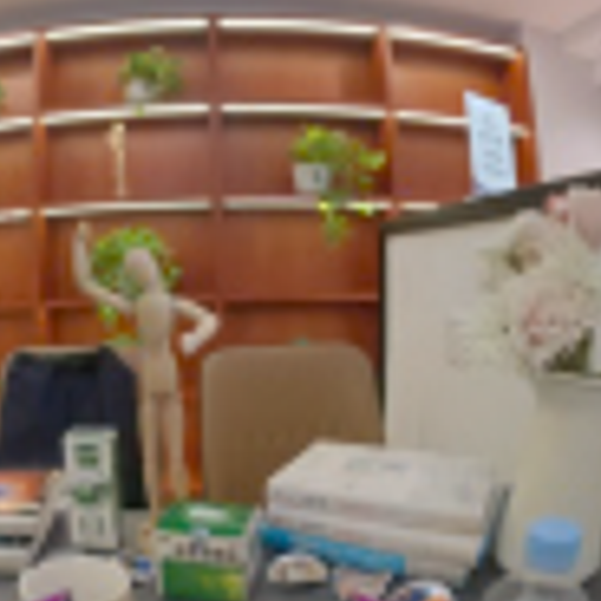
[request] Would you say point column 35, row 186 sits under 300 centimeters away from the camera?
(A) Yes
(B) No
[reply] A
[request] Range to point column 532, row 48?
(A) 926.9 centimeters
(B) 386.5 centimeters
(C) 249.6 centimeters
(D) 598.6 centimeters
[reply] C
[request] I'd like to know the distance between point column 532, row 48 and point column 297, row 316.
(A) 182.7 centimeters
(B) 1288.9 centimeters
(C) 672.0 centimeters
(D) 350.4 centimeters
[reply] A
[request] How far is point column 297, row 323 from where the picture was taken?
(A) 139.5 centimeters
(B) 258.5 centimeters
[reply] B
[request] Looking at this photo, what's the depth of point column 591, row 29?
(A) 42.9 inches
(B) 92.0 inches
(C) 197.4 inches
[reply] B
